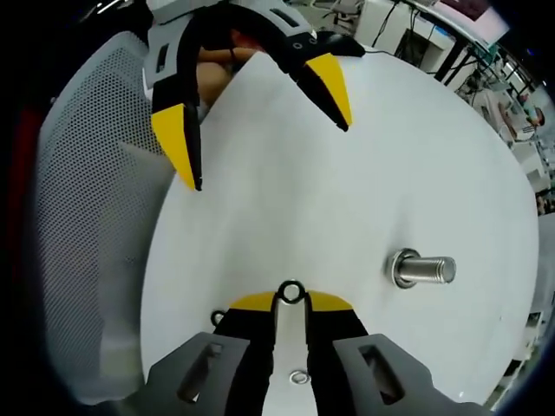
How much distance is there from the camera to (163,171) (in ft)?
0.643

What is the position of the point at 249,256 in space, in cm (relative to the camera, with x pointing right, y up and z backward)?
(-2.8, -3.6, -14.8)

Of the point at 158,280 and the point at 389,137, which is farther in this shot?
the point at 389,137

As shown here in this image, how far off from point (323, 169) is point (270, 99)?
10.8 cm

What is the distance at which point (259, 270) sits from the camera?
14.5 centimetres

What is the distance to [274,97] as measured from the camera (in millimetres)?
186

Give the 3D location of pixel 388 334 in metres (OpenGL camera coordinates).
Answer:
(0.101, -0.119, -0.128)

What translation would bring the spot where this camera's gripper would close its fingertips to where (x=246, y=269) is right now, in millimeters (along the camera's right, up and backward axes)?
(-35, 14, -20)

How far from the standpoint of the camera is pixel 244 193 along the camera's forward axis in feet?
0.524

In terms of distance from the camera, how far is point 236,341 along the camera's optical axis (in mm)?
54

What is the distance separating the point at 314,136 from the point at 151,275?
0.218m

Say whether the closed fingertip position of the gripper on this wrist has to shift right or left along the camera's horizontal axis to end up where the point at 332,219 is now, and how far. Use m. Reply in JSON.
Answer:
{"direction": "right", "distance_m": 0.038}

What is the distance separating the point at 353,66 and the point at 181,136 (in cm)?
28.2

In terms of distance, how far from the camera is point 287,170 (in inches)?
6.46

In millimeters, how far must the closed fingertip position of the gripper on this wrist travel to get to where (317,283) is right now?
29

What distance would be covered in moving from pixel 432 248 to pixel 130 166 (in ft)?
1.137

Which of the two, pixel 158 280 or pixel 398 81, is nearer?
pixel 158 280

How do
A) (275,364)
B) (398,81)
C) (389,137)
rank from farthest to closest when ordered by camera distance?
(398,81)
(389,137)
(275,364)

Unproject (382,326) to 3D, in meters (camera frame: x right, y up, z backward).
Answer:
(0.093, -0.107, -0.131)

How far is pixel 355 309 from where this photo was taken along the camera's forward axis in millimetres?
136

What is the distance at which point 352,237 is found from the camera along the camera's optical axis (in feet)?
0.493

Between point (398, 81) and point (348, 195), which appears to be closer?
point (348, 195)

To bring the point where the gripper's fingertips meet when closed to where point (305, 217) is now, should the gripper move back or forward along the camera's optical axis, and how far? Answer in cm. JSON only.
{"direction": "forward", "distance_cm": 2.9}

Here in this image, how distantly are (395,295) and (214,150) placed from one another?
0.228 m

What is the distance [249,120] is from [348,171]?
4.57 inches

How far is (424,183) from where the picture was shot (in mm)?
162

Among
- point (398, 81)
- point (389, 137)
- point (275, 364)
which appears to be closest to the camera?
point (275, 364)
